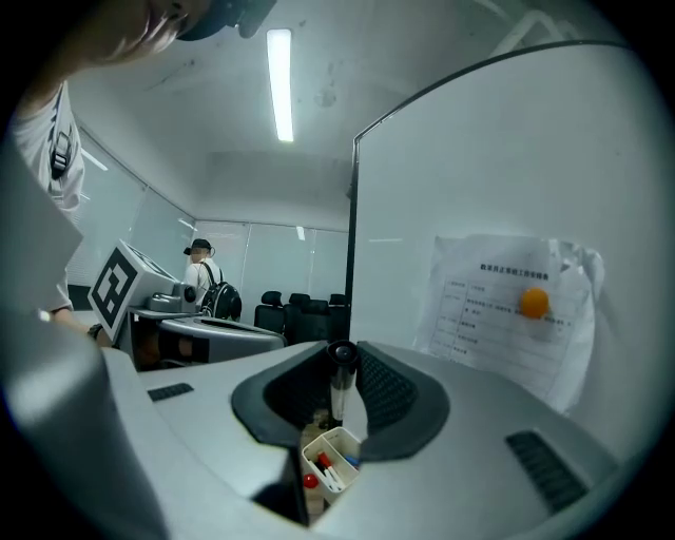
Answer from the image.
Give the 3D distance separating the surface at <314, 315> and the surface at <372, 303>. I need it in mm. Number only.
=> 1792
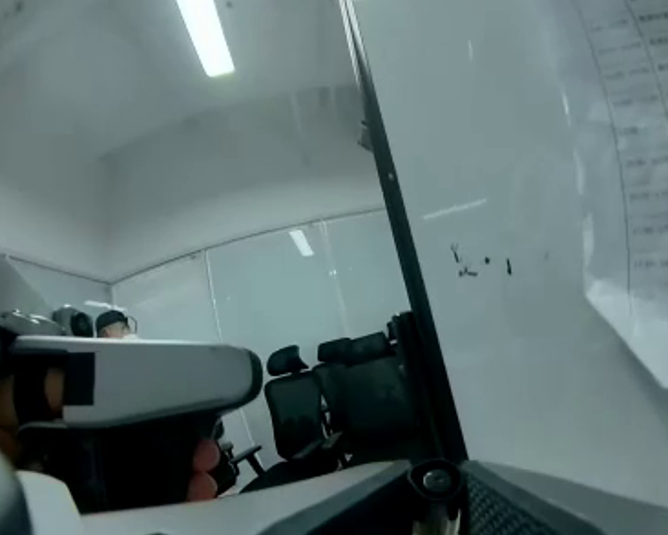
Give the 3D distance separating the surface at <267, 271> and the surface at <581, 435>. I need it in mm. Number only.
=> 2778
